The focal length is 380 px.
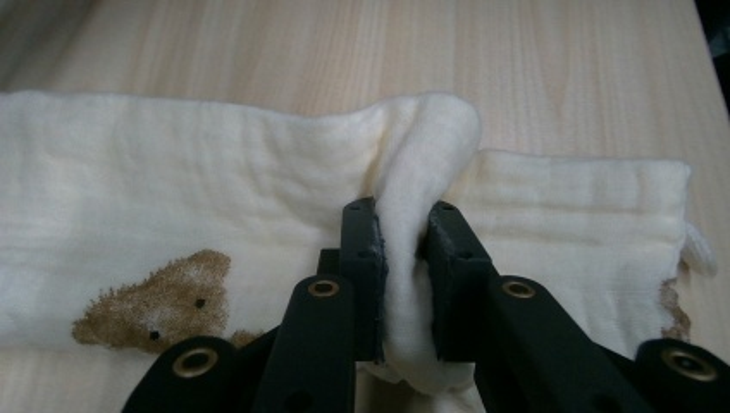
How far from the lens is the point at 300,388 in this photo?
0.158ft

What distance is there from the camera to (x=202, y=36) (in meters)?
0.14

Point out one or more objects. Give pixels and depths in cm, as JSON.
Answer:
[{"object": "cloth", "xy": [410, 262], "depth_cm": 8.9}]

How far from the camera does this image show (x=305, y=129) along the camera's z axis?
3.94 inches

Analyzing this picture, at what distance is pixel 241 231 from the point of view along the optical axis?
100mm

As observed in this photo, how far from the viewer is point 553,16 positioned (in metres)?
0.16

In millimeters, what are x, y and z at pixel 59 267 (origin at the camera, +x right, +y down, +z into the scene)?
(-76, 15, 92)

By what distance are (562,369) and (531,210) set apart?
6.0cm

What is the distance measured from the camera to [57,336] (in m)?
0.10

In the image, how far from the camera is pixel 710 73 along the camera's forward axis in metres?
0.15

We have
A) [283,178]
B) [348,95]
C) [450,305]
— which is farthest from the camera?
[348,95]

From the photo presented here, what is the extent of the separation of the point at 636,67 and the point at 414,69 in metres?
0.09

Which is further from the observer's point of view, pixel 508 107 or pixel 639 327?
pixel 508 107

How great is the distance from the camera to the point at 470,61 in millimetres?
145

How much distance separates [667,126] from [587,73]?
3.5cm

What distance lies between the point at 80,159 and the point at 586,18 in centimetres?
19.2

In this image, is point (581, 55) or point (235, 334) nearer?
point (235, 334)

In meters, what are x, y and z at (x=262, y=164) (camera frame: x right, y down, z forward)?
(-0.028, -0.011, 0.101)
